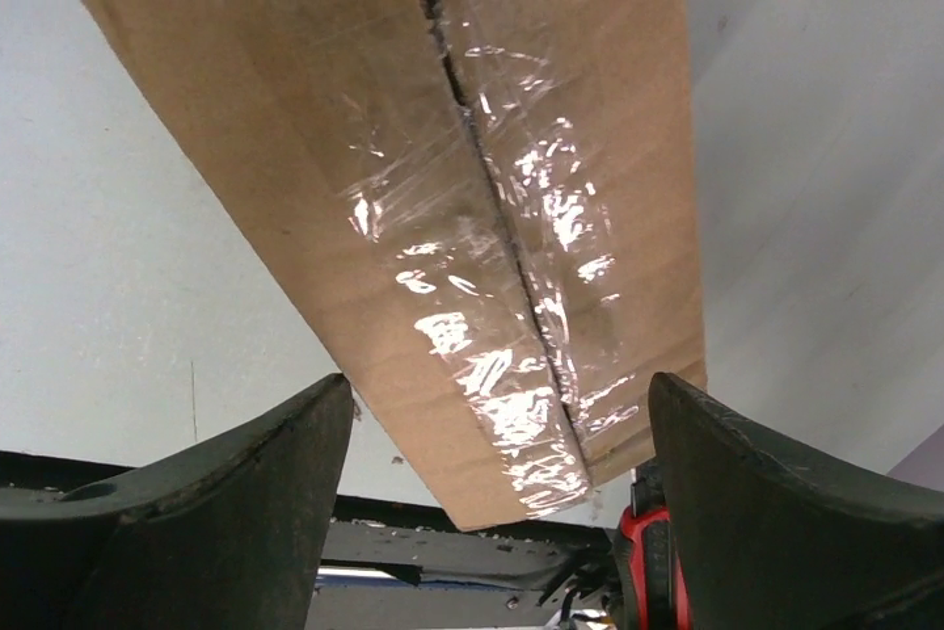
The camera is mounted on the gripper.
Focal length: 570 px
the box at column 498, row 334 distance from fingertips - 1.3 cm
